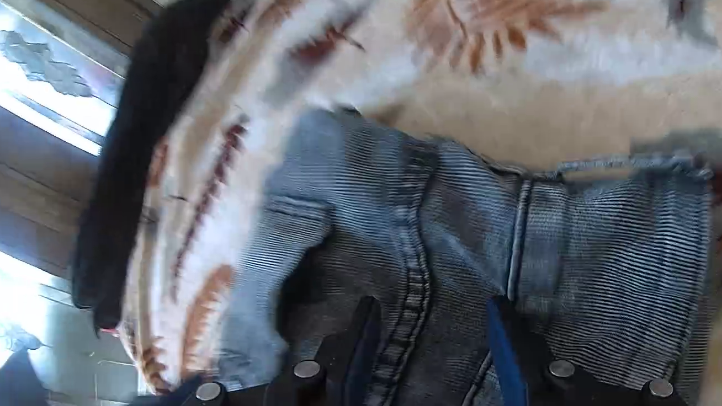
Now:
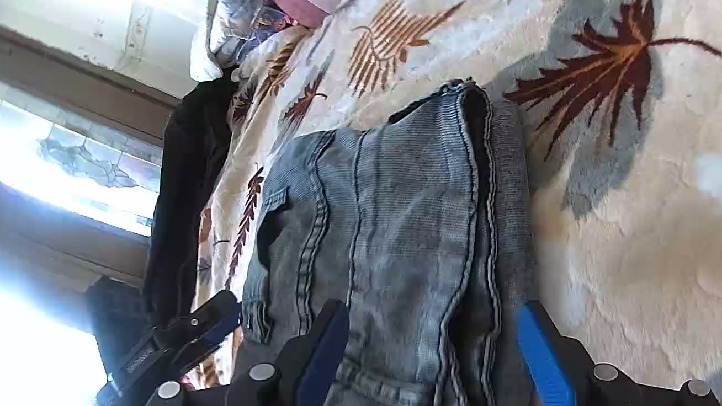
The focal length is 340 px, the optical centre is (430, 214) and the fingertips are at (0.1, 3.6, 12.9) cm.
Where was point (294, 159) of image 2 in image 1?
[350, 166]
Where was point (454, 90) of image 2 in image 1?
[693, 177]
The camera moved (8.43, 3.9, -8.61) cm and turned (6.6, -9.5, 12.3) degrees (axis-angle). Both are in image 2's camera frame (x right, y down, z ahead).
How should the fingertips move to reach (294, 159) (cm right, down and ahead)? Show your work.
Same point in image 1: (350, 166)
Lens distortion: small
Without the rotation = (350, 166) rotated by (-6.6, 9.5, -12.3) degrees = (404, 218)
Disparity in x = 404 - 294 = 110 px
Pixels from centre = 404 - 430 = -26 px
Depth = (focal length * move right - pixels from centre * move ahead) / disparity = (340 * 8.43 - (-26) * (-8.61)) / 110 = (2866.2 - 223.86) / 110 = 2642.34 / 110 = 24.0 cm
Right of the camera ~ -10.3 cm
Down from the camera ~ -4.2 cm
Offset = (right, down, depth) - fingertips = (-10.3, -4.2, 24.0) - (0.1, 3.6, 12.9) = (-10.4, -7.8, 11.1) cm
If I closed now, would that point be between the fingertips? no
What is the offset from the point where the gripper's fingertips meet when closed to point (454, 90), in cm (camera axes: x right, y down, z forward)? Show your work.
Same point in image 1: (693, 177)
Lens distortion: too large to triangulate
Estimated depth ~ 16.5 cm
Right of the camera ~ 1.2 cm
Down from the camera ~ -6.3 cm
Offset = (right, down, depth) - fingertips = (1.2, -6.3, 16.5) - (0.1, 3.6, 12.9) = (1.1, -9.9, 3.6) cm
If I closed now, would that point be between the fingertips? no
